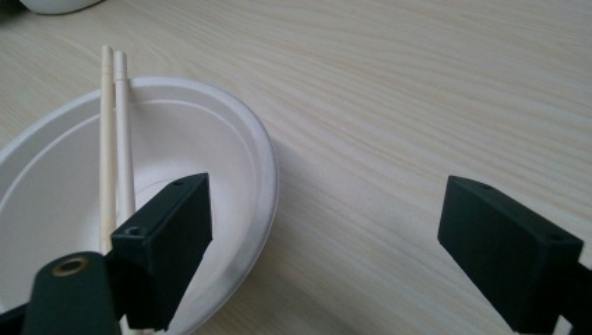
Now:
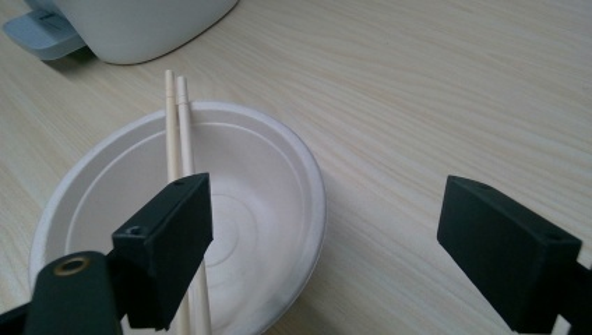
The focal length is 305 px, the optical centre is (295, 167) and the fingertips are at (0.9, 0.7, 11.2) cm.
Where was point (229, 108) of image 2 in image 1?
[176, 82]
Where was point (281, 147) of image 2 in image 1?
[229, 120]
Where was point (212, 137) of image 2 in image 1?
[158, 116]
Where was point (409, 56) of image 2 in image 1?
[377, 22]
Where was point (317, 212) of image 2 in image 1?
[267, 186]
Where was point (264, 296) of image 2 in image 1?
[220, 266]
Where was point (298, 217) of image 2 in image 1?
[249, 192]
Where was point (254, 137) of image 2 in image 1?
[204, 113]
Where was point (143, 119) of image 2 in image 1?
[77, 100]
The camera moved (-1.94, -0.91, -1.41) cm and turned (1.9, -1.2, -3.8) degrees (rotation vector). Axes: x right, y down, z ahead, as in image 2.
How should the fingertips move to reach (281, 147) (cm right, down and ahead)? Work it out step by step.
Same point in image 1: (229, 120)
Lens distortion: small
Without the rotation = (229, 120) rotated by (-1.9, 1.2, 3.8) degrees = (239, 126)
Disparity in x = 239 − 281 = -42 px
Pixels from centre = 239 − 295 = -56 px
Depth = (focal length × move right − pixels from centre × move ahead) / disparity = (305 × (-1.94) − (-56) × (-1.41)) / (-42) = (-591.7 − 78.96) / (-42) = -670.66 / (-42) = 16.0 cm
Right of the camera = (x − centre x) × depth / focal length = (281 − 295) × 16.0 / 305 = -0.7 cm
Down from the camera = (y − centre y) × depth / focal length = (147 − 167) × 16.0 / 305 = -1.0 cm
From the fingertips = (right, down, depth) − fingertips = (-0.7, -1.0, 16.0) − (0.9, 0.7, 11.2) = (-1.6, -1.7, 4.8) cm
Between the fingers? no
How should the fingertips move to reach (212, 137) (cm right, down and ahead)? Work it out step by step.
Same point in image 1: (158, 116)
Lens distortion: small
Without the rotation = (158, 116) rotated by (-1.9, 1.2, 3.8) degrees = (170, 118)
Disparity in x = 170 − 212 = -42 px
Pixels from centre = 170 − 295 = -125 px
Depth = (focal length × move right − pixels from centre × move ahead) / disparity = (305 × (-1.94) − (-125) × (-1.41)) / (-42) = (-591.7 − 176.25) / (-42) = -767.95 / (-42) = 18.3 cm
Right of the camera = (x − centre x) × depth / focal length = (212 − 295) × 18.3 / 305 = -5.0 cm
Down from the camera = (y − centre y) × depth / focal length = (137 − 167) × 18.3 / 305 = -1.8 cm
From the fingertips = (right, down, depth) − fingertips = (-5.0, -1.8, 18.3) − (0.9, 0.7, 11.2) = (-5.9, -2.5, 7.1) cm
Between the fingers? no
